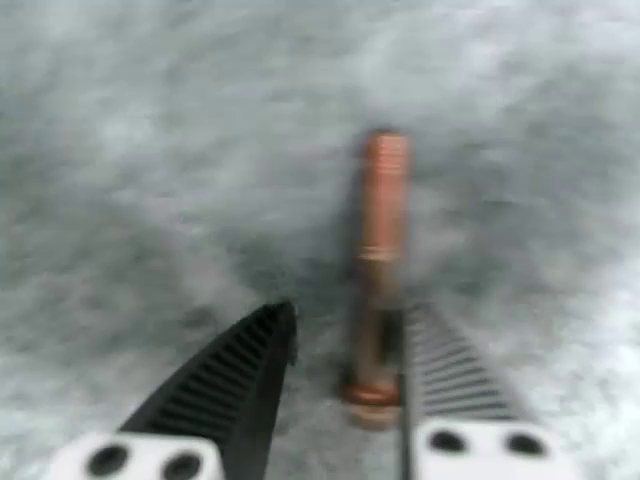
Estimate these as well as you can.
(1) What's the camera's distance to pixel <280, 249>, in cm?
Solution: 10.8 cm
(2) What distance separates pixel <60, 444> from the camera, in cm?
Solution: 12.7 cm
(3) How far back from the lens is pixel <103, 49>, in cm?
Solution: 9.3 cm
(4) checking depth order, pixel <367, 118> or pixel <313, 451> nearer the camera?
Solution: pixel <367, 118>
